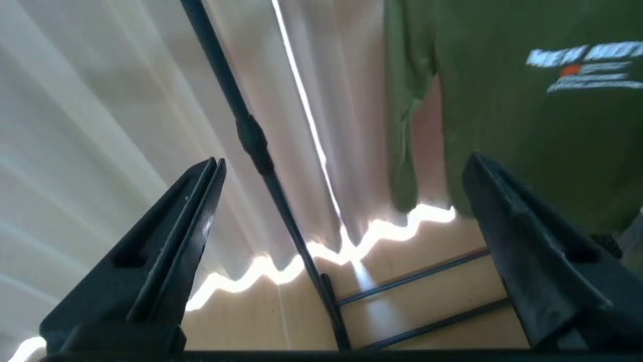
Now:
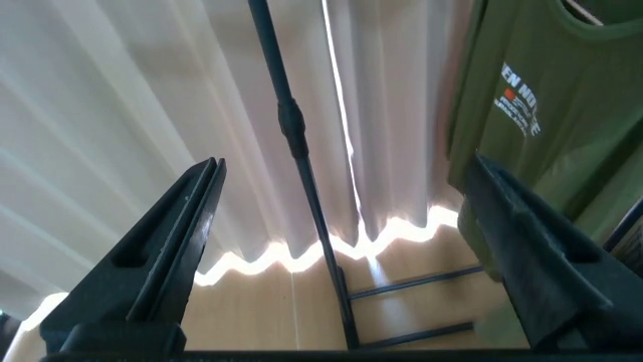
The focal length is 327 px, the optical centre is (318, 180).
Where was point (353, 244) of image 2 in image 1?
[336, 250]
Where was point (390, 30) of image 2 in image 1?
[347, 38]
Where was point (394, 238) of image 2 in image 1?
[377, 240]
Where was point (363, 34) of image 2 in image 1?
[321, 44]
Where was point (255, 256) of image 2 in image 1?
[240, 274]
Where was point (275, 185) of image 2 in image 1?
[252, 200]
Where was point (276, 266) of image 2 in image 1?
[263, 280]
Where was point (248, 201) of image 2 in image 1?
[226, 218]
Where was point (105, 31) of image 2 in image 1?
[57, 61]
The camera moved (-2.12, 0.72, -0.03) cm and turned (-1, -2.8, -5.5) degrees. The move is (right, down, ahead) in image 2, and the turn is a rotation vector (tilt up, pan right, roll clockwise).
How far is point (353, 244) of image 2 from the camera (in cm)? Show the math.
Same point in image 1: (336, 250)
Lens distortion: small
Corrected for the turn = (336, 250) rotated by (1, 2.8, 5.5) degrees = (345, 246)
Shift in x = 345 − 353 = -8 px, too small to triangulate
Estimated depth ≈ 109.3 cm
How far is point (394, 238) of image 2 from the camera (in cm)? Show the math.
Same point in image 1: (377, 240)
Lens distortion: small
Corrected for the turn = (377, 240) rotated by (1, 2.8, 5.5) degrees = (388, 241)
Shift in x = 388 − 394 = -6 px, too small to triangulate
Estimated depth ≈ 112.2 cm
